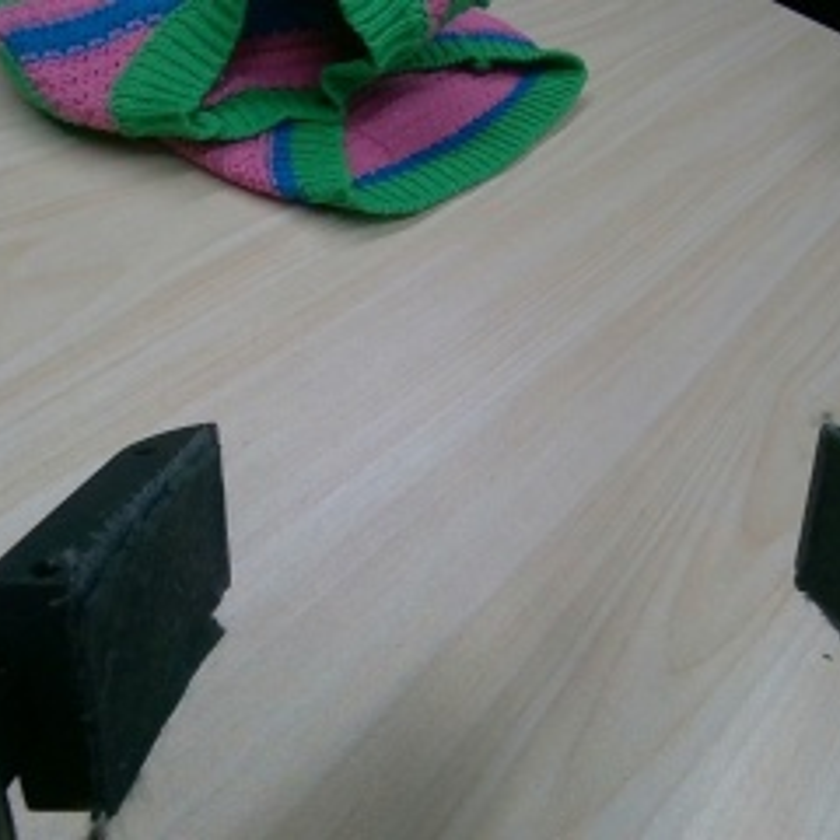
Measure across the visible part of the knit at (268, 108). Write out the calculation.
Real size ≈ 18.5 cm
Opposite edges: (36, 108), (572, 108)
Size in pixels = 572 - 36 = 536 px
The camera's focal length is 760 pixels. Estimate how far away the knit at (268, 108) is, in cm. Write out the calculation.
Depth = focal length × real size / size in pixels = 760 × 18.5 / 536 = 26.2 cm
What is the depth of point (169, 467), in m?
0.08
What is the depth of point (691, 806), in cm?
14.2
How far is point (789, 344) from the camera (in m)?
0.23
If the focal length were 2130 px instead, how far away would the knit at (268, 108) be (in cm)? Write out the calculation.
Depth = focal length × real size / size in pixels = 2130 × 18.5 / 536 = 73.5 cm
